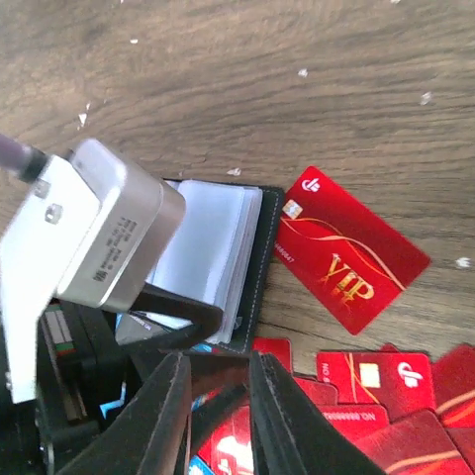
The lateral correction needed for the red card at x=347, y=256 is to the right.
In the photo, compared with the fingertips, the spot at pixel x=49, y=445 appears lower.
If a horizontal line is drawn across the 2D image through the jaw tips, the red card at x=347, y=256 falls above it.
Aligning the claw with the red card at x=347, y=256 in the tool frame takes 0.069 m to the right and 0.025 m down.
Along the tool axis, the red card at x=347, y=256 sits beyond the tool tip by 0.112 m.
